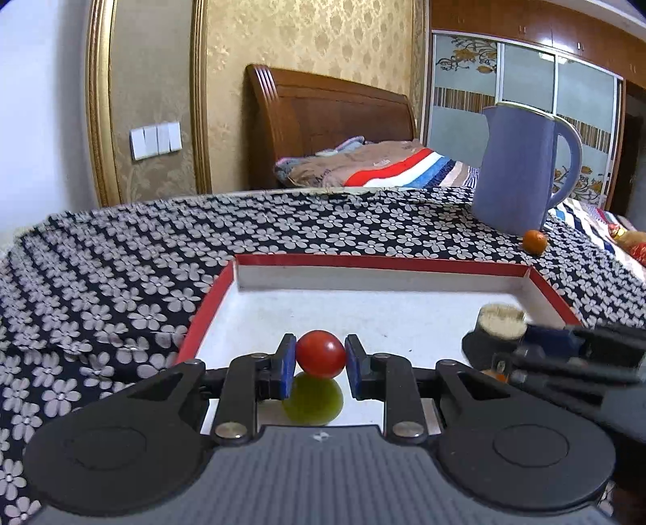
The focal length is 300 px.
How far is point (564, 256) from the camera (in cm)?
39.5
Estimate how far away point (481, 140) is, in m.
2.895
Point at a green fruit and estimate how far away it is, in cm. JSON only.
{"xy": [313, 402], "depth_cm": 14.5}
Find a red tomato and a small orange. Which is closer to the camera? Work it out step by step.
Red tomato: at (320, 353), depth ≈ 13.3 cm
Small orange: at (533, 242), depth ≈ 38.7 cm
Depths: 13.3 < 38.7
Closer: red tomato
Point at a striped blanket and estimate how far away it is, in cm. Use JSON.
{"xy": [383, 161], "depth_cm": 132.1}
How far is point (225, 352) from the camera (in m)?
0.213
